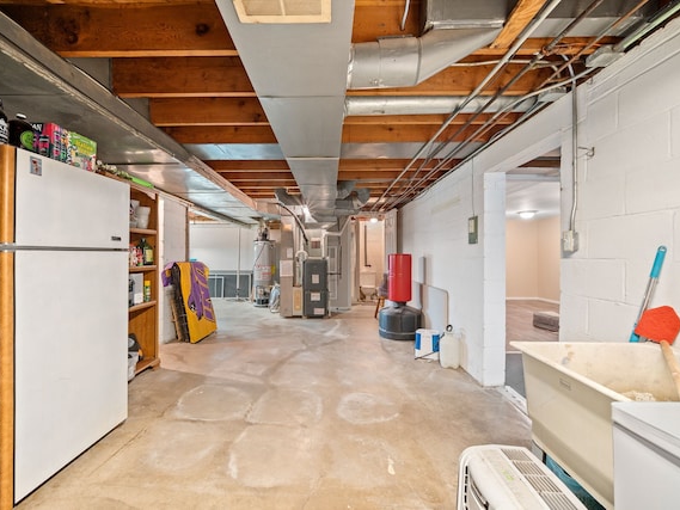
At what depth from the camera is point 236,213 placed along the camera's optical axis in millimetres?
5540

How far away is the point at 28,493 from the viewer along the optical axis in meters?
1.41

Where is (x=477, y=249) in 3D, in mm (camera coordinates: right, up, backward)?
(1311, 58, -2918)

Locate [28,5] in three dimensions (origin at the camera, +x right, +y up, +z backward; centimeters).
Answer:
(-155, 124, -141)

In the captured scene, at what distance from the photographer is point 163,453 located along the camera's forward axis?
5.81ft

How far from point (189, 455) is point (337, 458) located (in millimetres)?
891

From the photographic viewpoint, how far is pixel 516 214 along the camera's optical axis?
275 inches

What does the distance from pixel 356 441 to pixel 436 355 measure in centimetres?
188

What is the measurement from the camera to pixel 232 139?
2.58 meters

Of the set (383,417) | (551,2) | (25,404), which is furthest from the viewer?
(383,417)

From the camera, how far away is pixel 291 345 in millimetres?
4054

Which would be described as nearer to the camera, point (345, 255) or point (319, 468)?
point (319, 468)

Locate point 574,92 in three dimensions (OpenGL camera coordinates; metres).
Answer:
(1.33, 0.93, -1.75)

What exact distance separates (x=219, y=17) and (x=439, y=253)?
3397 millimetres

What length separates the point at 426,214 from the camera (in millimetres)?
4572

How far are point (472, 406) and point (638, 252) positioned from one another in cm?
162

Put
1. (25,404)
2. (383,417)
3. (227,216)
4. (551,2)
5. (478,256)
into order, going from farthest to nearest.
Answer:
1. (227,216)
2. (478,256)
3. (383,417)
4. (25,404)
5. (551,2)

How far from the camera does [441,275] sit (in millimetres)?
3922

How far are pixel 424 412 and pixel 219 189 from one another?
10.7 ft

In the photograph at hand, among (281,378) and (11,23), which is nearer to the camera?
(11,23)

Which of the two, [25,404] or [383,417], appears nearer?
[25,404]

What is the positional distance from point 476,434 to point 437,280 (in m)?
2.23

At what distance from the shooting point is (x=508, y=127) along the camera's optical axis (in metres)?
2.30
